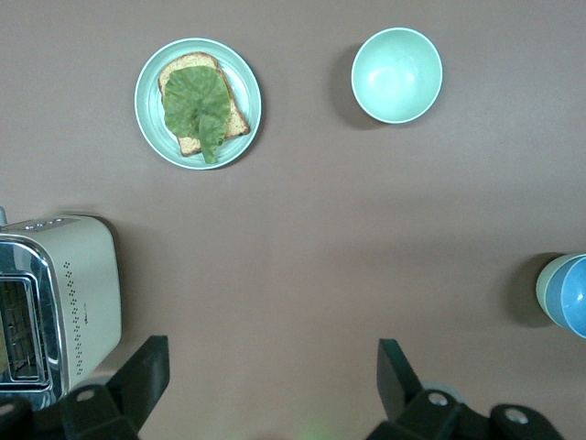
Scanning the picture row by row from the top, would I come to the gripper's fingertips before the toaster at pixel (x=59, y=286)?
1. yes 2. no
2
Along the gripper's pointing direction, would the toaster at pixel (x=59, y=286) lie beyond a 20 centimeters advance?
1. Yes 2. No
1
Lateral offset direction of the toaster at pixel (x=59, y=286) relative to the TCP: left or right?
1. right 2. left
2
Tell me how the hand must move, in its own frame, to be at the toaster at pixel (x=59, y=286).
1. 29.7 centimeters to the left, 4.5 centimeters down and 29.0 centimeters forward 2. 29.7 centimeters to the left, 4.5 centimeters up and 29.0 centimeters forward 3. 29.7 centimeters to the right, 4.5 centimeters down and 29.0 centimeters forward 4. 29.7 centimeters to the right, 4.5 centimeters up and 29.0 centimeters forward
1
